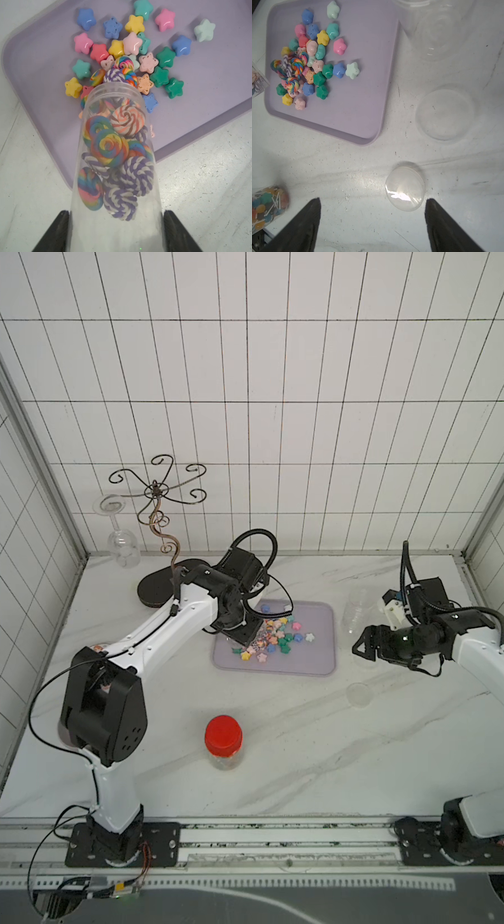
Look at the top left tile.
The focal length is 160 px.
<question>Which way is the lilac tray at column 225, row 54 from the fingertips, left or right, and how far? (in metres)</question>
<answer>right 0.138 metres</answer>
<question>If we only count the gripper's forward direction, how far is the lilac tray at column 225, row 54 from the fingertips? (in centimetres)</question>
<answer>about 15.6 centimetres</answer>
